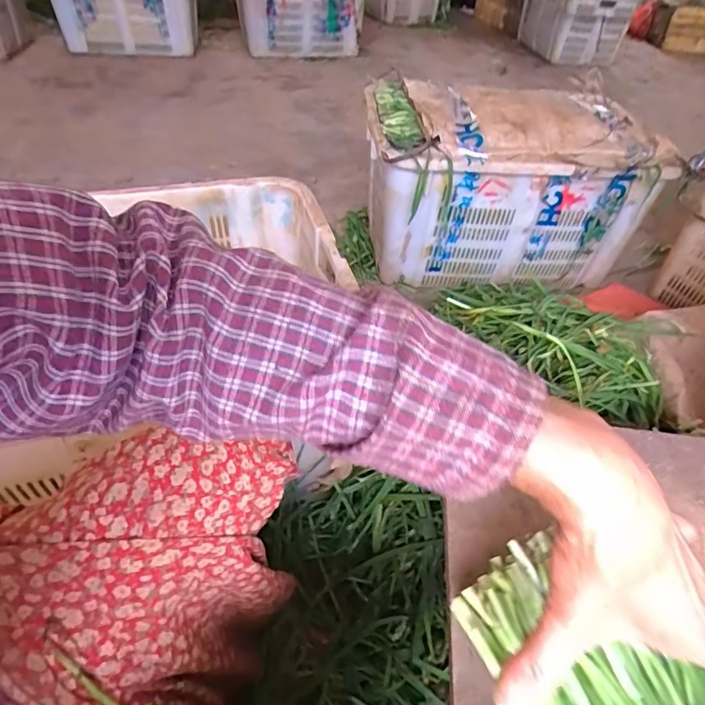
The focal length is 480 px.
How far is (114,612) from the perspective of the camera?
346mm

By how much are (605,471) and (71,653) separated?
360 millimetres

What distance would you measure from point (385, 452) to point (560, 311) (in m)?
0.735

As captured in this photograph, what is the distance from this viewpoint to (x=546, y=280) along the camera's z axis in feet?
3.977

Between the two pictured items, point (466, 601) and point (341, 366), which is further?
point (466, 601)

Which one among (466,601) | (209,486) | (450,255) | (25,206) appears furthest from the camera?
(450,255)

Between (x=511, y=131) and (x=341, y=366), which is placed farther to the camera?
(x=511, y=131)

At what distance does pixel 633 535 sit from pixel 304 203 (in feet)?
2.216

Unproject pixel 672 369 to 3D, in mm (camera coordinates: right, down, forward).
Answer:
(517, 27, 780)

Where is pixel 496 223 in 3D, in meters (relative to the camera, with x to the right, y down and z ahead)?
(0.322, -0.289, 1.082)

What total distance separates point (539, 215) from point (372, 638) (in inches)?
35.44

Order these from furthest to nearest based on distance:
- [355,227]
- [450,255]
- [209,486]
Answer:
1. [355,227]
2. [450,255]
3. [209,486]

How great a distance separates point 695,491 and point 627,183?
0.831 meters

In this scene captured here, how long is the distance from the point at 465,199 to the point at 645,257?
0.786 metres

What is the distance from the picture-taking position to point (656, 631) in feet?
0.671

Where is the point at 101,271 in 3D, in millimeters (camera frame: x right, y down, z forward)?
(-105, -34, 203)

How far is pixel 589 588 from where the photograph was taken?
0.656 ft

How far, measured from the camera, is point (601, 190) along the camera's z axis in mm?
1040

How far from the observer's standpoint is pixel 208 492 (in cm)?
36.6

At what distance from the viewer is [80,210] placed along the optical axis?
0.206 metres

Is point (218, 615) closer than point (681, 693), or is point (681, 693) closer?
point (681, 693)

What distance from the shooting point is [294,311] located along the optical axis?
215 mm

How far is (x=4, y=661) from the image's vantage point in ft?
1.026
